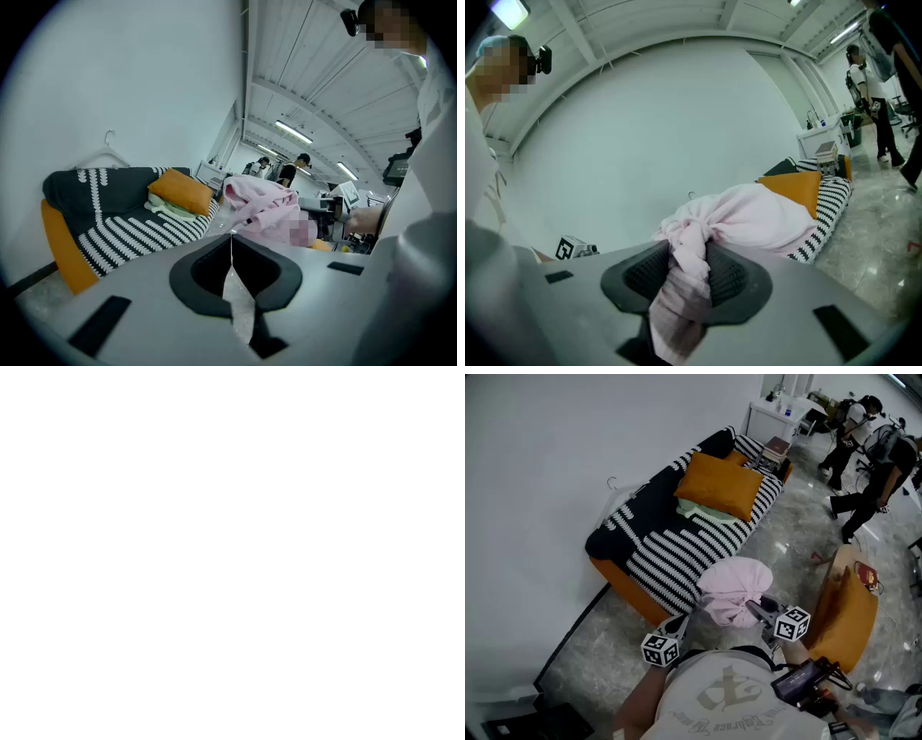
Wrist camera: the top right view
By my estimate, the spot at (688, 124) is ninety-nine centimetres from the camera.
From where the picture was taken, the spot at (729, 183) is about one hundred four centimetres away.
The segment joining the spot at (729, 183) and the spot at (750, 100) has a length of one hundred three centimetres.
distance from the spot at (609, 131) to the spot at (688, 124) is roughly seventy-six centimetres
From the viewpoint of this photo, the spot at (675, 243) is ten centimetres away.
Measured from the camera, the spot at (750, 100) is one hundred ten centimetres away.
